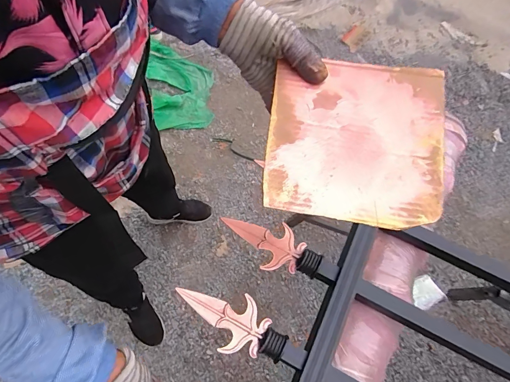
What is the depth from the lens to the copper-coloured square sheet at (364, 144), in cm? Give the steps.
Edge pixels: (266, 144), (444, 144)
Actual size parallel to the image plane ≈ 18.5 cm
Apparent size = 444 − 266 = 178 px
Focal length ≈ 340 px
Depth = focal length × actual size / apparent size = 340 × 18.5 / 178 = 35.3 cm
